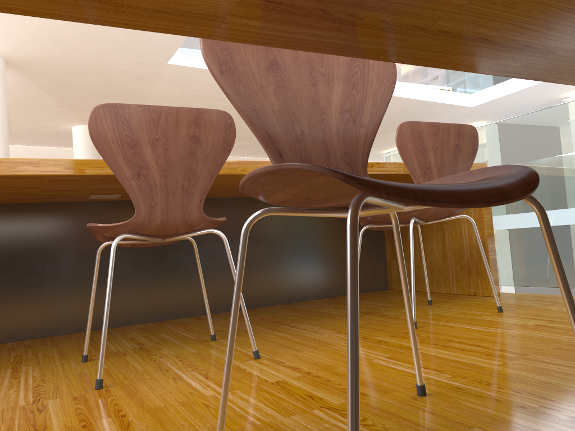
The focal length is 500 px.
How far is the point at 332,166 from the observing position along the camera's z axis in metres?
0.85

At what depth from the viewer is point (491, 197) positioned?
22.7 inches

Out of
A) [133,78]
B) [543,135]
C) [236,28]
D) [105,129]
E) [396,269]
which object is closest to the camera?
[236,28]

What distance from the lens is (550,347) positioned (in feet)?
4.07

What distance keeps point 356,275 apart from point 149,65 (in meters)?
6.47

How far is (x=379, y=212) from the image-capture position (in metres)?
0.69

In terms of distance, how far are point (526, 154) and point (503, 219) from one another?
31 centimetres

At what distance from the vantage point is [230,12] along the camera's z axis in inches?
20.8

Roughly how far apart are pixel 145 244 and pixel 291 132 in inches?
36.3

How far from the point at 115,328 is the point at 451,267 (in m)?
1.58

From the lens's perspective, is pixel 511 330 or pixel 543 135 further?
pixel 543 135

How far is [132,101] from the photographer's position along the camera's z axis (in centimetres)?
759

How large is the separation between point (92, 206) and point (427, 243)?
5.36 feet

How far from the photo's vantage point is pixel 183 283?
91.4 inches

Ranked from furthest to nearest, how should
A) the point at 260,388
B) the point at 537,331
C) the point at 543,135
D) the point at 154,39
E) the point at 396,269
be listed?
the point at 154,39 > the point at 396,269 > the point at 543,135 > the point at 537,331 > the point at 260,388

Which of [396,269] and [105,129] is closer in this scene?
[105,129]

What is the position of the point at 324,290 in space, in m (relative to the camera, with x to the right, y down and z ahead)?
(0.20, 0.40, 2.67)

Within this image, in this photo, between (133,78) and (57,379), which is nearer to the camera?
(57,379)

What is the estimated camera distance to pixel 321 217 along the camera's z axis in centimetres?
270

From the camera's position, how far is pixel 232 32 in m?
0.58

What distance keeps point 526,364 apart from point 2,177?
4.73 ft

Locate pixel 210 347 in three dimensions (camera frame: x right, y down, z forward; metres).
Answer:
(-0.24, 0.42, 1.57)

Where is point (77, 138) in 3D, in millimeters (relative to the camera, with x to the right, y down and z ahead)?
(-3575, -1303, 8465)
